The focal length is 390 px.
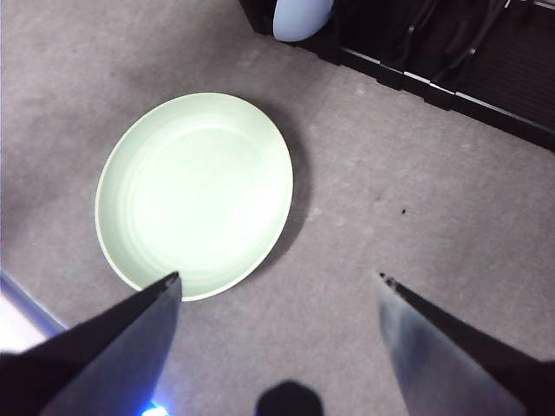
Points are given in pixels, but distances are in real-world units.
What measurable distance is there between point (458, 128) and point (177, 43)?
0.313 meters

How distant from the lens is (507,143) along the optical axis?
32.7cm

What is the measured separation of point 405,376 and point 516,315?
236mm

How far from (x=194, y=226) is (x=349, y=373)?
0.627ft

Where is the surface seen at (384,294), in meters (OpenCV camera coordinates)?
(0.031, 0.028, 0.123)

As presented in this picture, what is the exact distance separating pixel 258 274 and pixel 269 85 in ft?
0.630

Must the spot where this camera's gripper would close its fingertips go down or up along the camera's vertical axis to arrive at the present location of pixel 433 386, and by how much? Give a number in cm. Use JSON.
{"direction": "down", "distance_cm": 1.8}

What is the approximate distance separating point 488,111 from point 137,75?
0.363 meters

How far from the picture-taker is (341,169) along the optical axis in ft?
1.179

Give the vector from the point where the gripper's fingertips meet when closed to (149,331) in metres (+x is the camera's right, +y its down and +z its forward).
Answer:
(-0.035, 0.007, -0.031)

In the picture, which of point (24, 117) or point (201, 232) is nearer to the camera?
point (201, 232)

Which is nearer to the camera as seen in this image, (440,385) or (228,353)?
(440,385)

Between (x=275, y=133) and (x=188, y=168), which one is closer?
(x=275, y=133)

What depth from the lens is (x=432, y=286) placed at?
12.41 inches

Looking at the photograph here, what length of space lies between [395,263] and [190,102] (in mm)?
247

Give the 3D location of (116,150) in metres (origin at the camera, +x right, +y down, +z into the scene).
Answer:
(-0.166, -0.056, 0.388)

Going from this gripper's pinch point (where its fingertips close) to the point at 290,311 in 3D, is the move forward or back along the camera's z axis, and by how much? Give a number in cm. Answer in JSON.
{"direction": "forward", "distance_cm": 20.5}

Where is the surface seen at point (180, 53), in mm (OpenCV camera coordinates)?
(-116, -172, 439)

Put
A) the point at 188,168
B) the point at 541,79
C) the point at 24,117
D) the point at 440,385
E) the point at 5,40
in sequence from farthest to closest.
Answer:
the point at 5,40 > the point at 24,117 > the point at 188,168 > the point at 541,79 > the point at 440,385

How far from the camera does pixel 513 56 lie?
335mm

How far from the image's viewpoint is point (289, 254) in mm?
353

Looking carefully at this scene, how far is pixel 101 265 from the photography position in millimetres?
398

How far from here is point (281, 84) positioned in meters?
0.398

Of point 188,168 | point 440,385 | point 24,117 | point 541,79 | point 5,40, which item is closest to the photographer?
point 440,385

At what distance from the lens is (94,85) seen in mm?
457

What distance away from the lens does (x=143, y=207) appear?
0.396 m

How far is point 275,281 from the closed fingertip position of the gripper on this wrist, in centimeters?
22.0
